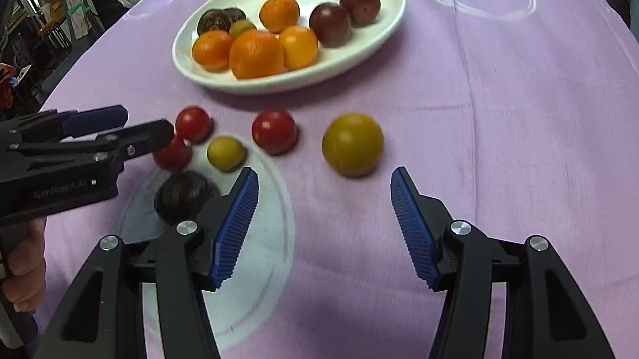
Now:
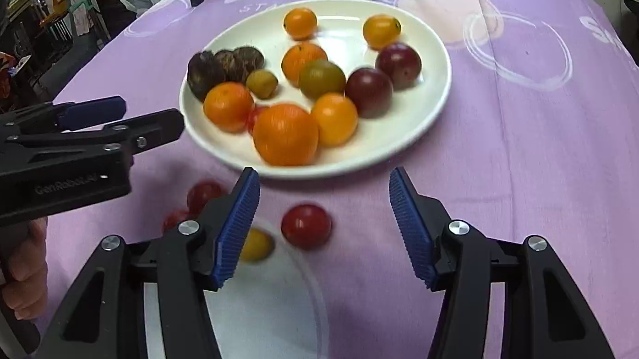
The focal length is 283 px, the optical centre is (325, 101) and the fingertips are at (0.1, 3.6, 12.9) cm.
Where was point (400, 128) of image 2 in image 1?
[359, 51]
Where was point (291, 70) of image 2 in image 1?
[266, 17]
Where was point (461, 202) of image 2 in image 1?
[420, 110]
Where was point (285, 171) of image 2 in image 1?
[253, 80]
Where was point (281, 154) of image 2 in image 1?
[250, 68]
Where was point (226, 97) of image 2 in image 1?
[210, 40]
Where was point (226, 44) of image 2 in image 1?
[212, 6]
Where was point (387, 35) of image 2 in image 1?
out of view
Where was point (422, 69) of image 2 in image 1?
[381, 7]
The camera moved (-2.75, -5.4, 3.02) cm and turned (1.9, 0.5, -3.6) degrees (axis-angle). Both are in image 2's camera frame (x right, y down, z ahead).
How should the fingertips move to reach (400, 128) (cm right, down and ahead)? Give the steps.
Same point in image 1: (359, 51)
Lens distortion: small
Corrected for the turn = (359, 51) rotated by (-1.9, -0.5, 3.6) degrees = (359, 63)
Parallax in y = 63 - 128 = -65 px
Pixels from centre = 63 - 101 = -38 px
Depth = (focal length · move down - pixels from centre · move ahead) / parallax = (283 · (-5.4) - (-38) · 3.02) / (-65) = (-1528.2 - (-114.76)) / (-65) = -1413.44 / (-65) = 21.7 cm
Right of the camera ≈ 5.9 cm
Down from the camera ≈ 2.2 cm
Offset = (right, down, depth) - fingertips = (5.9, 2.2, 21.7) - (0.1, 3.6, 12.9) = (5.8, -1.4, 8.8) cm
Would closing now pinch that exact spot? no
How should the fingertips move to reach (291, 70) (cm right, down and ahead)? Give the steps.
Same point in image 1: (266, 17)
Lens distortion: too large to triangulate
Depth by eye ≈ 25.8 cm
Right of the camera = (x - centre x) · depth / focal length = (291 - 325) · 25.8 / 283 = -3.1 cm
Down from the camera = (y - centre y) · depth / focal length = (70 - 101) · 25.8 / 283 = -2.8 cm
Offset = (right, down, depth) - fingertips = (-3.1, -2.8, 25.8) - (0.1, 3.6, 12.9) = (-3.2, -6.4, 12.9) cm
Would closing now pinch that exact spot? no
